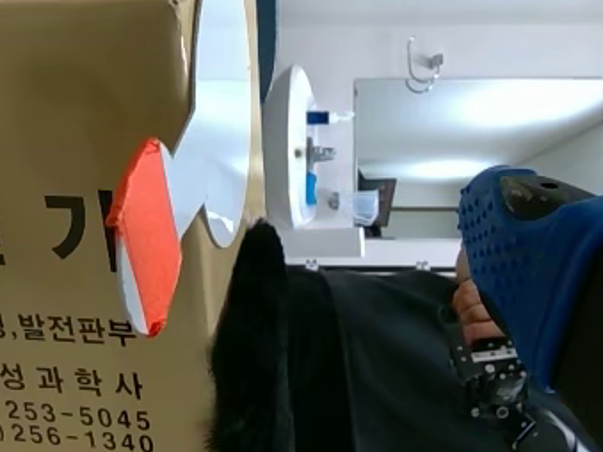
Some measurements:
What's the depth of the spot at (283, 212) in this frame?
A. 0.80 m
B. 2.49 m
C. 1.41 m
Answer:
B. 2.49 m
What's the depth of the spot at (57, 330) in this frame?
A. 0.35 m
B. 0.17 m
C. 0.12 m
D. 0.24 m
Answer:
B. 0.17 m
What's the depth of the spot at (217, 399) in this frame?
A. 0.10 m
B. 0.17 m
Answer:
B. 0.17 m
What's the depth of the spot at (260, 362) in this frame?
A. 0.18 m
B. 0.28 m
C. 0.43 m
Answer:
A. 0.18 m
What's the depth of the spot at (370, 228) in this frame?
A. 14.63 m
B. 8.62 m
C. 2.99 m
D. 5.08 m
Answer:
C. 2.99 m
